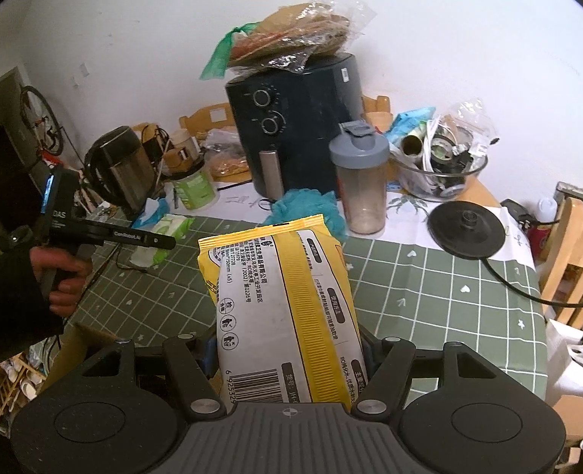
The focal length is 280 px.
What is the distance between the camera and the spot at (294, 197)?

46.3 cm

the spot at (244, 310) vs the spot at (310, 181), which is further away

the spot at (310, 181)

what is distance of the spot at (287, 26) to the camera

35.3 cm

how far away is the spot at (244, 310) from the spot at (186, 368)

4.1 cm

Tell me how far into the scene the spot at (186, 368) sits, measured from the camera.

7.0 cm

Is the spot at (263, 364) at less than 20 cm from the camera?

yes

